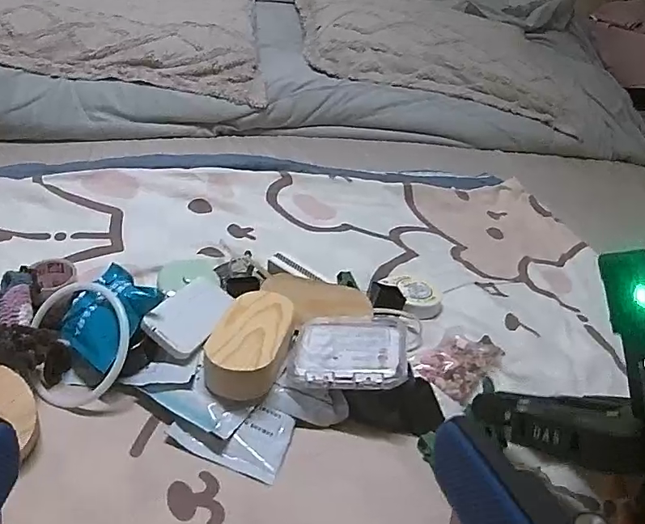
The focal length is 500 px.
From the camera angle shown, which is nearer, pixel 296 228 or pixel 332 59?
pixel 296 228

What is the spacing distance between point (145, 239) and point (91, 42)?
50.1cm

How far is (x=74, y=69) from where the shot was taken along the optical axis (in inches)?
27.82

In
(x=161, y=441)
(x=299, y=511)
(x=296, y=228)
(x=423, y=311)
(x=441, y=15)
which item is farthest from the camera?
(x=441, y=15)

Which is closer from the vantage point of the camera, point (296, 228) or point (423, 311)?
point (423, 311)

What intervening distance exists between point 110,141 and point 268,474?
25.09 inches

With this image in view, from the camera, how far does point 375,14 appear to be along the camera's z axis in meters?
0.968

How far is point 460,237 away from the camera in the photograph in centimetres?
58.2

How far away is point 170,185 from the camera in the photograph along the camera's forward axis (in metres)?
0.515

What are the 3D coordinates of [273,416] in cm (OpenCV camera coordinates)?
(-2.7, 9.2, 28.6)

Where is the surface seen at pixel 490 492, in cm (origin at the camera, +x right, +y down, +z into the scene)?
(3.4, 4.3, 8.6)

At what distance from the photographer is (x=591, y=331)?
0.433m

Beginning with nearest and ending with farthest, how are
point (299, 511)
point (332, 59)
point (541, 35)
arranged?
point (299, 511), point (332, 59), point (541, 35)

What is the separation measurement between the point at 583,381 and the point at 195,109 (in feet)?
2.268

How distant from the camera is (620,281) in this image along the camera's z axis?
0.673ft

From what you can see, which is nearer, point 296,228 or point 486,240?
point 296,228

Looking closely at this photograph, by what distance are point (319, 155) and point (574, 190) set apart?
493mm

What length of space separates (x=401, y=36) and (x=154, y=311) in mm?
867

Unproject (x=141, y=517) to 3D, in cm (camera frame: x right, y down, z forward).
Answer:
(-8.5, 12.8, 21.2)

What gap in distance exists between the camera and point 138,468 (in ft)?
0.783

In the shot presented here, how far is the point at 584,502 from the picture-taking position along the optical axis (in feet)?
0.857

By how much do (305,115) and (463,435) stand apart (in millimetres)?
836

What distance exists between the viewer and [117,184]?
1.632ft
